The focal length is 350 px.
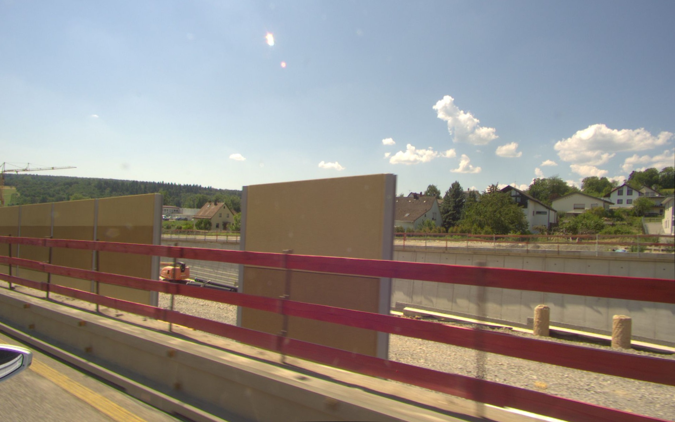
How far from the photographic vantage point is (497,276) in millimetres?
26817

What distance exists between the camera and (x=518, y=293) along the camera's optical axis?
25.8m

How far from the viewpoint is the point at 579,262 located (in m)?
24.3

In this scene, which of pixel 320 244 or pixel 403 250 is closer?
pixel 320 244

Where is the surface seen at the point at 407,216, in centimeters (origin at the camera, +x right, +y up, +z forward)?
(1325, 25, 6549)

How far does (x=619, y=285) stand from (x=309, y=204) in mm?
23988

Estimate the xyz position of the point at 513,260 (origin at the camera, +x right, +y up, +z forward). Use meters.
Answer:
(13.44, -3.14, 26.50)

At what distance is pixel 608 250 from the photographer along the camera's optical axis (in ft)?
88.3

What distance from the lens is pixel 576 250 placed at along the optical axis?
28.4 m

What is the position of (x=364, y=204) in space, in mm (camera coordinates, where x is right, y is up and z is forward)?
(680, 303, 8719)

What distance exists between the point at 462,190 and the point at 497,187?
8634 millimetres

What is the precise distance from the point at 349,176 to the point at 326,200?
936mm

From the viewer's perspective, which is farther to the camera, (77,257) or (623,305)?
(623,305)

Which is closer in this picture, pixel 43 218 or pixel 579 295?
pixel 43 218

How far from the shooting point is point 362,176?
28.7 feet

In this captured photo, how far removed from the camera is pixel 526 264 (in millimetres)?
25967

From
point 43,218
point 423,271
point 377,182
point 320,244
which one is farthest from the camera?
point 423,271

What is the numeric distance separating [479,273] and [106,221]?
2516cm

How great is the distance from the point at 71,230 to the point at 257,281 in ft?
44.3

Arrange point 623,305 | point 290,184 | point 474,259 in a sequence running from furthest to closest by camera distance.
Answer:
point 474,259 → point 623,305 → point 290,184

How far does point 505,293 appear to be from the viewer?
86.1ft

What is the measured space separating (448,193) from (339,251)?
70.8 metres

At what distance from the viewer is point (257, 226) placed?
10.7 m
